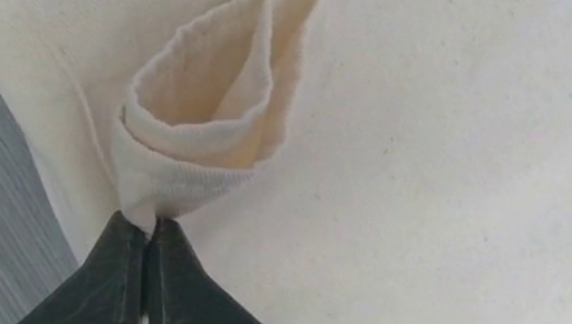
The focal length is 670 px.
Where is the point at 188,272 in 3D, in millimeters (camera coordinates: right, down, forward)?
(-16, 18, 106)

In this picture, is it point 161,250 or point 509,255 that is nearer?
point 161,250

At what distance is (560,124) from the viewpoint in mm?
201

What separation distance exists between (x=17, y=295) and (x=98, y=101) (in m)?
0.098

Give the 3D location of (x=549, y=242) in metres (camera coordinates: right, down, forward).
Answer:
(0.077, 0.024, 0.218)

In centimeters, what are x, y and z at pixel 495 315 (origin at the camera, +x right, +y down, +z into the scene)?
(6.3, 4.7, 22.3)

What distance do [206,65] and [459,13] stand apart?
0.066m

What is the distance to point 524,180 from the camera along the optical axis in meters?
0.206

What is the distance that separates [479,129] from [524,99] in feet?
0.045

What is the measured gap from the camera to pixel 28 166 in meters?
0.211

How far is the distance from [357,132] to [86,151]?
0.237 ft

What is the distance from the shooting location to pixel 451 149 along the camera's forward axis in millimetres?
195

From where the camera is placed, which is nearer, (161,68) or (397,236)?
(161,68)

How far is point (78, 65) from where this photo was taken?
16.0 centimetres

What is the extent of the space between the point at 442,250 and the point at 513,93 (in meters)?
0.049

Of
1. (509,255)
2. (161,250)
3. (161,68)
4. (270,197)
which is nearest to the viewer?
(161,250)

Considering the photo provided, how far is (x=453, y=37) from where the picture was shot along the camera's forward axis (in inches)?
7.15

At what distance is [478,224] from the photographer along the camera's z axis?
20.8 centimetres

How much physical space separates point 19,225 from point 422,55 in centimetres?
13.8

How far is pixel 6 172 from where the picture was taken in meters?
0.209

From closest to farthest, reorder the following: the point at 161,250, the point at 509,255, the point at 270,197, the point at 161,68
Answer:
the point at 161,250 < the point at 161,68 < the point at 270,197 < the point at 509,255

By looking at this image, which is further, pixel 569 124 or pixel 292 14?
pixel 569 124

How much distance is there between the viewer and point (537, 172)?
8.12 inches
